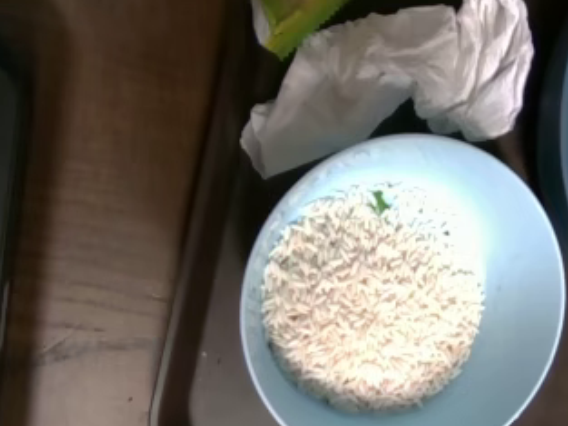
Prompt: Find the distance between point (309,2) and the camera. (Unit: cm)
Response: 22.5 centimeters

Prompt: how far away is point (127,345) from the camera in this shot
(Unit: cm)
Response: 23.4 centimeters

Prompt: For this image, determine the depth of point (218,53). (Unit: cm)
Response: 23.4 centimeters

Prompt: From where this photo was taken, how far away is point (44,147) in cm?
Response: 22.7 centimeters

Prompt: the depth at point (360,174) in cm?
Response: 22.8 centimeters

